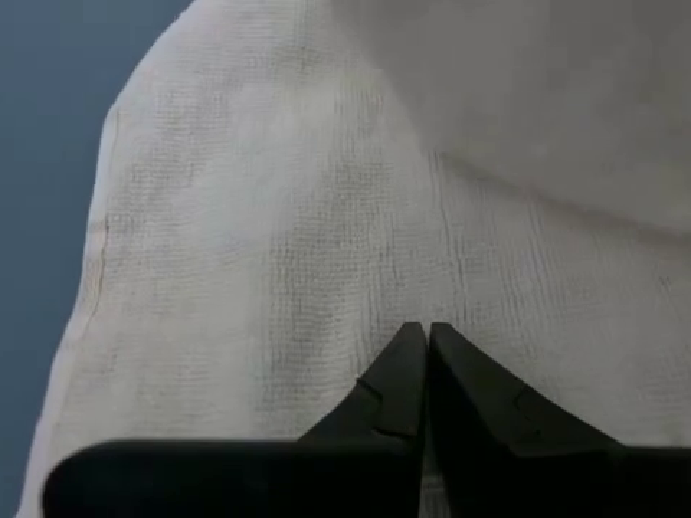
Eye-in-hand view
(1) Estimate how far the spot at (687,354) lies from the spot at (585,144) in the physical scene.
Solution: 6.0 centimeters
(2) depth from camera for the spot at (2,397)
Solution: 12.6 centimeters
(3) I'd like the distance from the camera to the spot at (160,438).
Solution: 11.5 centimeters
